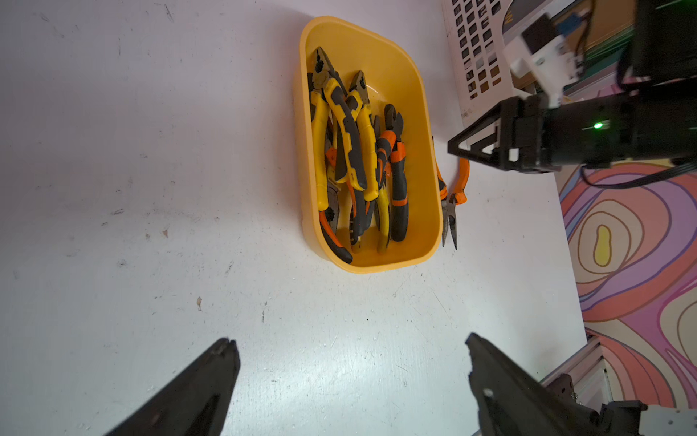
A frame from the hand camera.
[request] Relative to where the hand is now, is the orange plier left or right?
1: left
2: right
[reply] 2
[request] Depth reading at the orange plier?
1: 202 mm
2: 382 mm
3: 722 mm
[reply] 2
